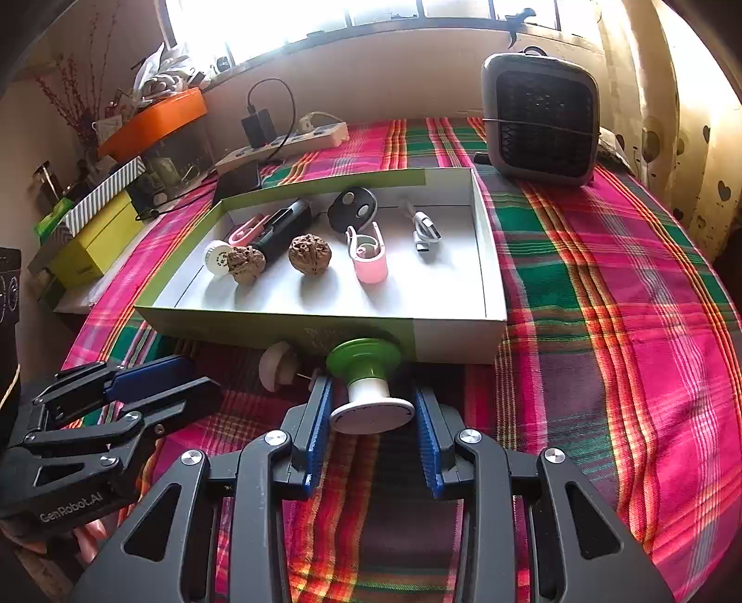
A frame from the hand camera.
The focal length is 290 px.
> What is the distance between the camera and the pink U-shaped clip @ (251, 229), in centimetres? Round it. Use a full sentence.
Along the camera's viewing axis, the pink U-shaped clip @ (251, 229) is 22 centimetres out.
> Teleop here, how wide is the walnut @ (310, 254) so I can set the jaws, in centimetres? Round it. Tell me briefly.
The walnut @ (310, 254) has a width of 3 centimetres.
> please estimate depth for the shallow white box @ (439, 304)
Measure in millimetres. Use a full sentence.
The range from the camera to the shallow white box @ (439, 304) is 151 millimetres.
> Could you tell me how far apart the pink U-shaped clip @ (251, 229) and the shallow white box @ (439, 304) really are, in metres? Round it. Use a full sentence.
The real-world distance between the pink U-shaped clip @ (251, 229) and the shallow white box @ (439, 304) is approximately 0.17 metres.
